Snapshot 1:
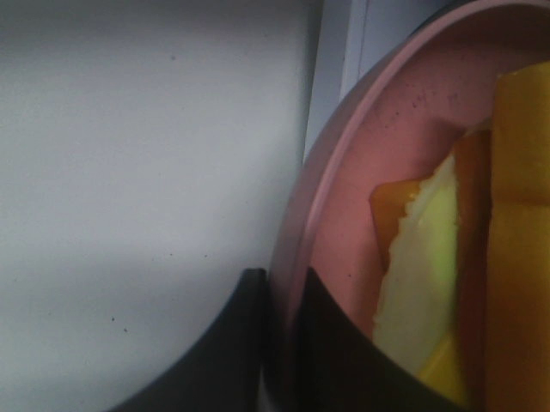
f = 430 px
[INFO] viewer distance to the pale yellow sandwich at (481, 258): 13.1 centimetres
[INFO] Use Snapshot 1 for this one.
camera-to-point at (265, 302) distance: 10.2 centimetres
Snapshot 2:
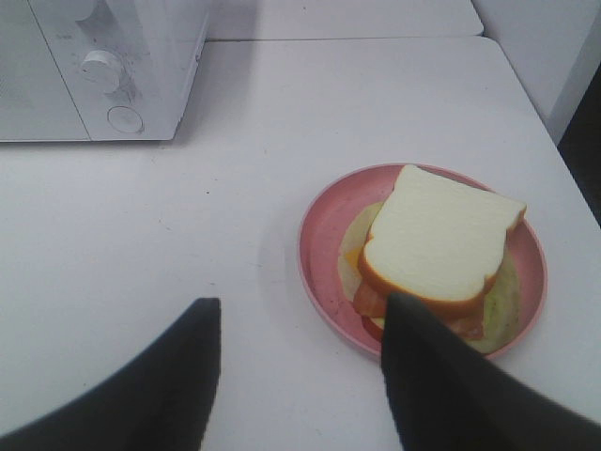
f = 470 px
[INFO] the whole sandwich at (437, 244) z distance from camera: 37.2 centimetres
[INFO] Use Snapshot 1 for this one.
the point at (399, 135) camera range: 13.9 centimetres
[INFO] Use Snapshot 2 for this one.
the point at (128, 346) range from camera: 38.5 centimetres
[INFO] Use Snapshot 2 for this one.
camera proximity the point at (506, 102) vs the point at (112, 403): The point at (112, 403)
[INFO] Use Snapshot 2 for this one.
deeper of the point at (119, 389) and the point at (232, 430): The point at (232, 430)
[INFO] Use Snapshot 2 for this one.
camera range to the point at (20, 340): 39.1 centimetres
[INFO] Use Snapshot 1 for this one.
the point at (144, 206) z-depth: 20.3 centimetres
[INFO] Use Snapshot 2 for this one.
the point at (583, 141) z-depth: 55.2 centimetres
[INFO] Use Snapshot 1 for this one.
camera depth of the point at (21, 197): 18.1 centimetres
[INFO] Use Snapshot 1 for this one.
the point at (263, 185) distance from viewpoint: 23.0 centimetres
